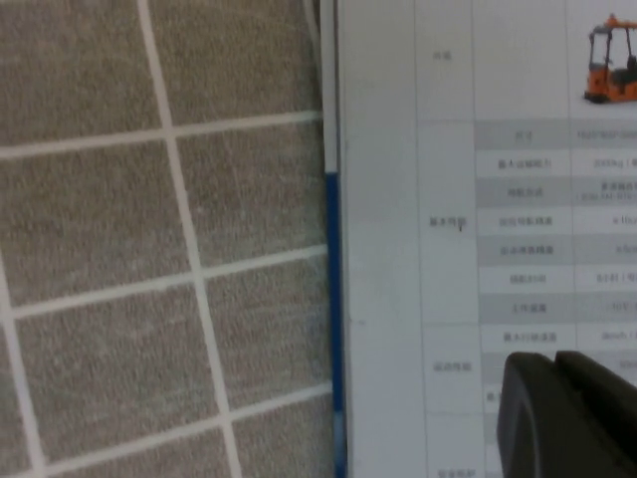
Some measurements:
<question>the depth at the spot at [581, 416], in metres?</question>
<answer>0.086 metres</answer>
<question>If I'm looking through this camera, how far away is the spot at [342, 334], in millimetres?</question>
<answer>204 millimetres</answer>
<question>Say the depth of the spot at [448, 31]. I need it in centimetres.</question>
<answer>20.5 centimetres</answer>
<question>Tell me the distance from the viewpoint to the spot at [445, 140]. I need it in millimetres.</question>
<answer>204 millimetres</answer>
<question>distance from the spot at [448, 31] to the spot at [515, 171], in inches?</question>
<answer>2.1 inches</answer>
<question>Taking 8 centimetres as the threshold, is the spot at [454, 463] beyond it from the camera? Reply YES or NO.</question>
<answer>YES</answer>
